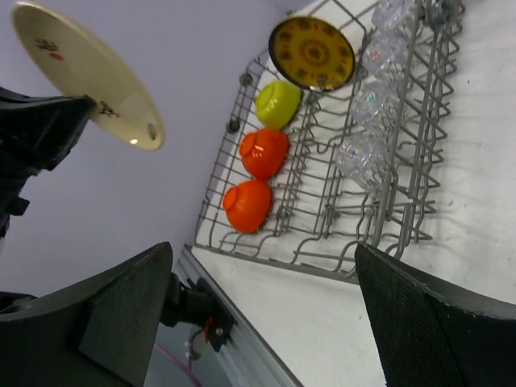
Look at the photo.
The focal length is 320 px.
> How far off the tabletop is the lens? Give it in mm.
307
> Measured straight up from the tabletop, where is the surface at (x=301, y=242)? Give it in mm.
0
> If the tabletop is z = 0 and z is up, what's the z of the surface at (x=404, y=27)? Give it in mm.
69
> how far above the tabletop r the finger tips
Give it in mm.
230
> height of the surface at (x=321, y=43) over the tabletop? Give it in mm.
75
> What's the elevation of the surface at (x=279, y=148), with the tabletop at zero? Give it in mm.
27
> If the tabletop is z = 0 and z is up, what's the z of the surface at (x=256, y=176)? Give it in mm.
33
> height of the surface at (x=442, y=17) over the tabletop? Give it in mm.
80
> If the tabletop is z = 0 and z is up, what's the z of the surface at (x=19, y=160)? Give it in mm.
370
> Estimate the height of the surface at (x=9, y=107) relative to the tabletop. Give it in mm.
393
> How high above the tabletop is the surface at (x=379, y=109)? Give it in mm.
73
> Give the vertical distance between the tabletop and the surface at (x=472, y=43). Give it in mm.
0
